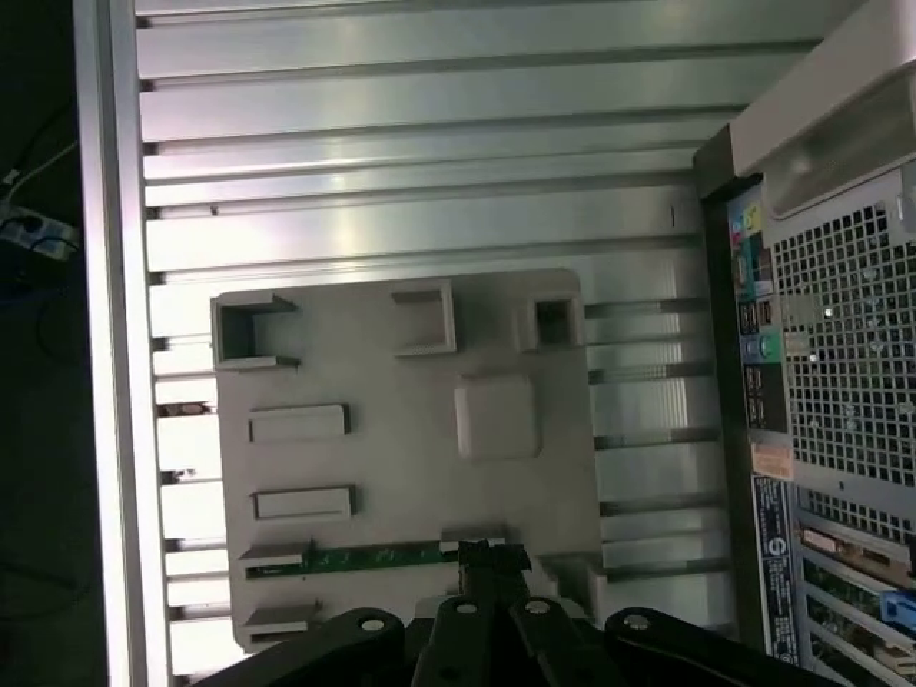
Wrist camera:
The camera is 34.1 centimeters above the table.
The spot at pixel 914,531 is 13.0 centimeters above the table.
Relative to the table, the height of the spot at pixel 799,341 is 7.1 centimeters.
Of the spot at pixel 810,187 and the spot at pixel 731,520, the spot at pixel 731,520 is lower.
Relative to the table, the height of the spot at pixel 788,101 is 10.5 centimeters.
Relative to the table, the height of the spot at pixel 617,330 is 0.0 centimeters.
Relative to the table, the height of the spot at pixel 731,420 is 1.8 centimeters.
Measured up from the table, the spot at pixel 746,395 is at 1.9 centimeters.
